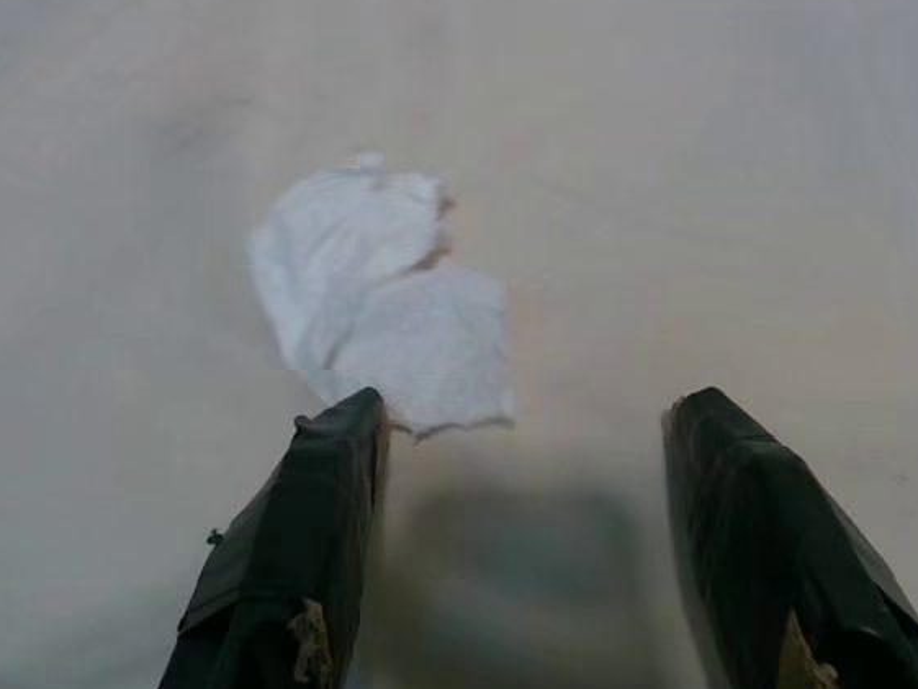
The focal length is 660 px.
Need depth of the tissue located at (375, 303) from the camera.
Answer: I'd estimate 119 millimeters.
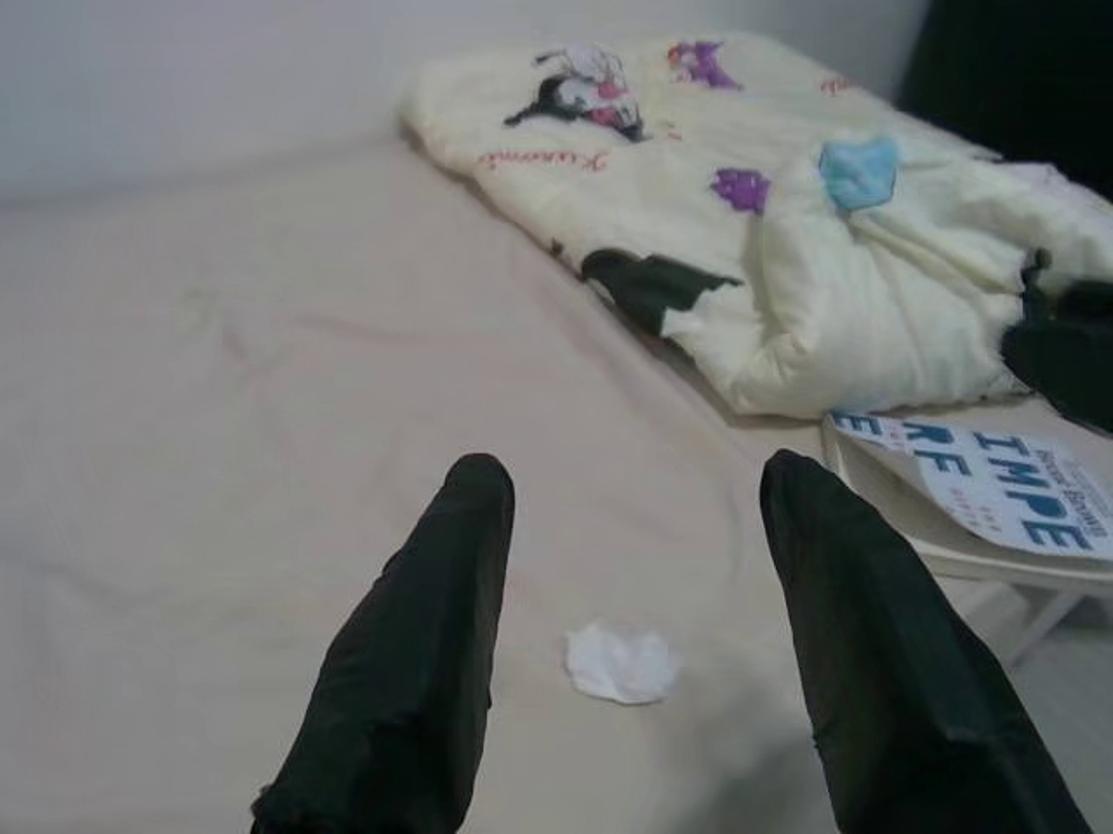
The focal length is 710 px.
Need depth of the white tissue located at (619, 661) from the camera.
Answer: I'd estimate 457 millimeters.
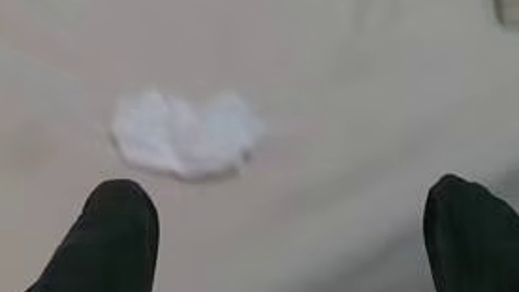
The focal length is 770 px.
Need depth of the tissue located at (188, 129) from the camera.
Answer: I'd estimate 371 millimeters.
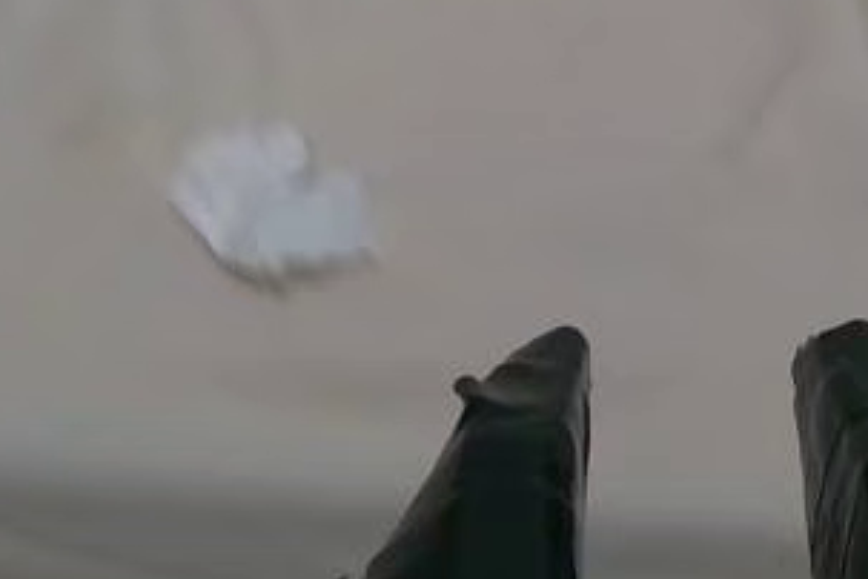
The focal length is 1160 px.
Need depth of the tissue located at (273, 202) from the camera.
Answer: I'd estimate 349 millimeters.
